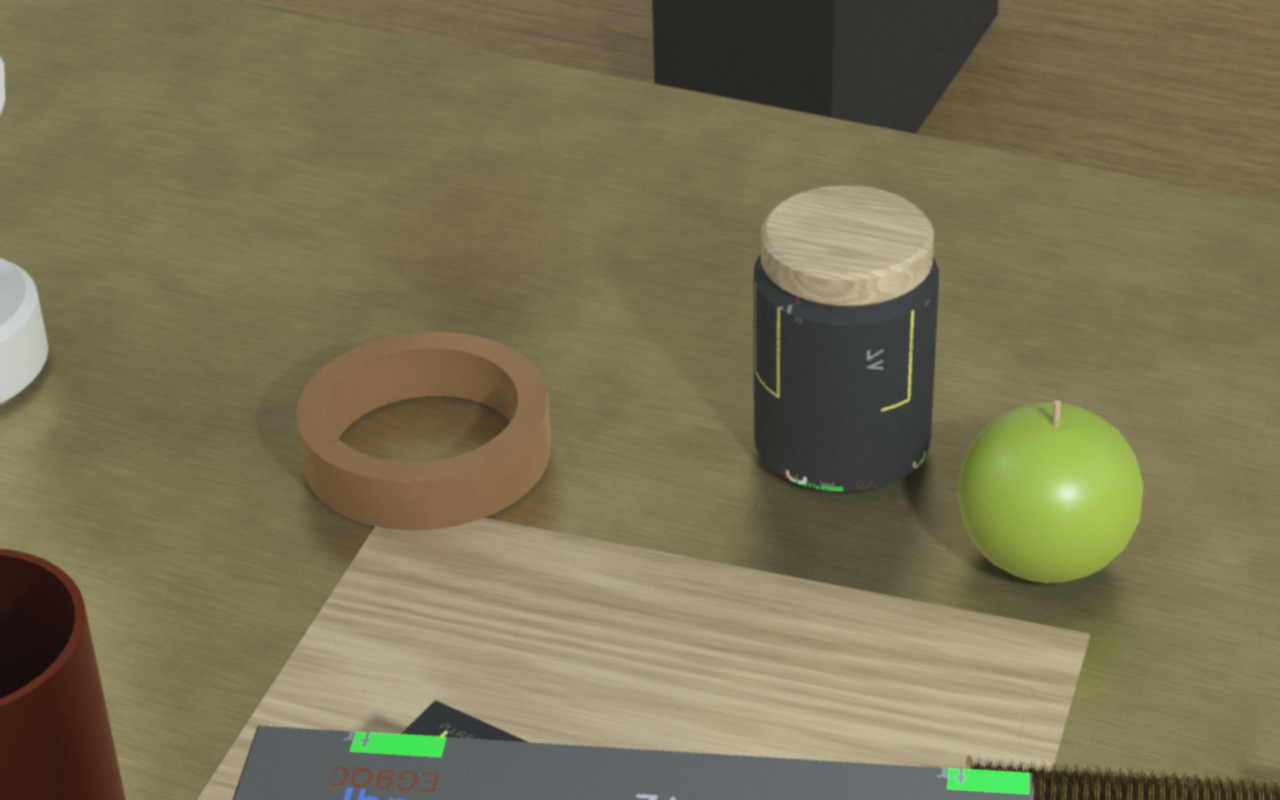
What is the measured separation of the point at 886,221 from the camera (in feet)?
3.094

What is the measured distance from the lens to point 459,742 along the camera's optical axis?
568 mm

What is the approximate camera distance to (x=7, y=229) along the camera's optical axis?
1152 mm

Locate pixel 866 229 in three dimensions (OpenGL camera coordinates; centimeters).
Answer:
(8.5, 6.4, -93.9)

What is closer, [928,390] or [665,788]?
[665,788]

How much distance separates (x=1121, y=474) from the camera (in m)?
0.901

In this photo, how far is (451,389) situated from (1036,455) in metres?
0.259

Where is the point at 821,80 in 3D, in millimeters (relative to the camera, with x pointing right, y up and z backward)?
(178, 313, -2458)

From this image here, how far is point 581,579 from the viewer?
0.940 meters

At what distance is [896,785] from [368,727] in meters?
0.360

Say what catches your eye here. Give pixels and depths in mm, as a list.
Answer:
- jar [845, 338]: 927 mm

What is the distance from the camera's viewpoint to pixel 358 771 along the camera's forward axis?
56.2cm

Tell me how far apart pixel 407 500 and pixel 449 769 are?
0.401 meters

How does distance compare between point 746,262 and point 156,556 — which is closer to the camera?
point 156,556

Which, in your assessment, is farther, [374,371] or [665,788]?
[374,371]

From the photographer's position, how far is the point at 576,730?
0.875 metres

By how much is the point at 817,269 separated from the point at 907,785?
0.388 metres

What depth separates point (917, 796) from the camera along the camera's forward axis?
55.0 cm
